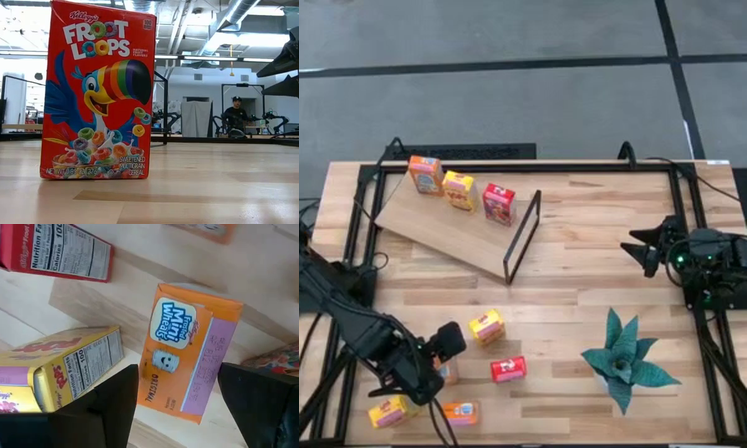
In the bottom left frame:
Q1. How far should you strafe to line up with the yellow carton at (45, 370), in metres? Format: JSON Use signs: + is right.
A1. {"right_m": -0.086}

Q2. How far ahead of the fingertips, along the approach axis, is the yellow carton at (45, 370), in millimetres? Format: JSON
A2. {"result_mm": 21}

